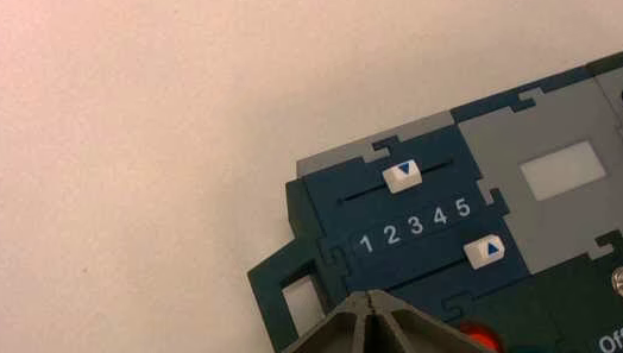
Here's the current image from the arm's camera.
pixel (68, 317)/pixel (604, 54) farther from lens: Pixel (604, 54)
pixel (230, 178) depth: 382 mm
est. distance pixel (604, 54) to pixel (68, 317): 463 mm
